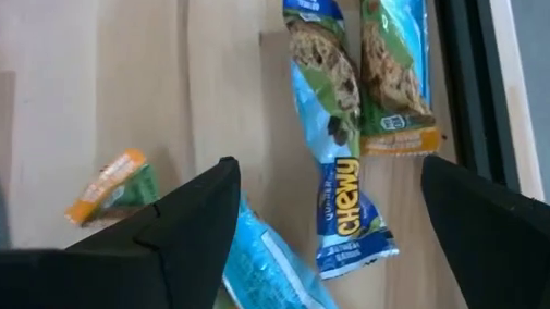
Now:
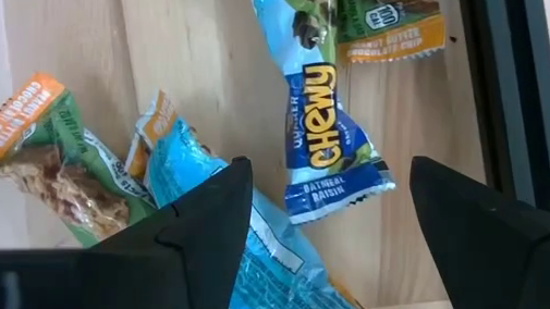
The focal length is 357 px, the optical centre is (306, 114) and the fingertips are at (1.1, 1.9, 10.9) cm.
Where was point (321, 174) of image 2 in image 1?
[343, 240]
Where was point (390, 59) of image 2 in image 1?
[397, 154]
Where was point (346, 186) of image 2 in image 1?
[362, 250]
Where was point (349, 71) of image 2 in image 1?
[365, 160]
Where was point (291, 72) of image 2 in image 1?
[326, 162]
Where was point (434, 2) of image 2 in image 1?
[431, 116]
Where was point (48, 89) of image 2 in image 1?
[134, 160]
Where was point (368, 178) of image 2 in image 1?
[378, 245]
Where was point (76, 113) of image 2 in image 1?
[154, 182]
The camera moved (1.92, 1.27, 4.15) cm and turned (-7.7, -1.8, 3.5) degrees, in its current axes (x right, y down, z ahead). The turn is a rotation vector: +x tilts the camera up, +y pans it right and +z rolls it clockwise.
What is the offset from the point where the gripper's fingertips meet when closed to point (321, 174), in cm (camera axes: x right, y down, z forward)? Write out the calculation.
Same point in image 1: (343, 240)
Lens distortion: small
Corrected for the turn = (343, 240) rotated by (7.7, 1.8, -3.5) degrees = (359, 186)
Parallax in x = 359 - 321 = 38 px
Pixels from centre = 359 - 306 = 53 px
Depth = (focal length × move right - pixels from centre × move ahead) / parallax = (357 × 1.92 - 53 × 4.15) / 38 = (685.44 - 219.95) / 38 = 465.49 / 38 = 12.2 cm
Right of the camera = (x - centre x) × depth / focal length = (321 - 306) × 12.2 / 357 = 0.5 cm
Down from the camera = (y - centre y) × depth / focal length = (174 - 114) × 12.2 / 357 = 2.1 cm
Offset = (right, down, depth) - fingertips = (0.5, 2.1, 12.2) - (1.1, 1.9, 10.9) = (-0.6, 0.2, 1.3) cm
Is that point where the fingertips would close? maybe
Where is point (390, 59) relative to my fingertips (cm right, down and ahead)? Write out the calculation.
Same point in image 1: (397, 154)
Lens distortion: small
Corrected for the turn = (397, 154) rotated by (7.7, 1.8, -3.5) degrees = (409, 100)
Parallax in y = 100 - 59 = 41 px
Pixels from centre = 100 - 114 = -14 px
Depth = (focal length × move down - pixels from centre × move ahead) / parallax = (357 × 1.27 - (-14) × 4.15) / 41 = (453.39 - (-58.1)) / 41 = 511.49 / 41 = 12.5 cm
Right of the camera = (x - centre x) × depth / focal length = (390 - 306) × 12.5 / 357 = 2.9 cm
Down from the camera = (y - centre y) × depth / focal length = (59 - 114) × 12.5 / 357 = -1.9 cm
Offset = (right, down, depth) - fingertips = (2.9, -1.9, 12.5) - (1.1, 1.9, 10.9) = (1.8, -3.8, 1.6) cm
Is that point where the fingertips would close? no
